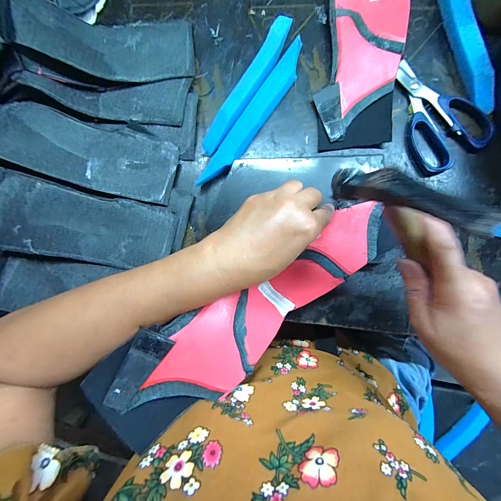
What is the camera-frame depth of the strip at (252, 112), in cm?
32.1
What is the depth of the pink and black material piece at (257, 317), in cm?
26.5
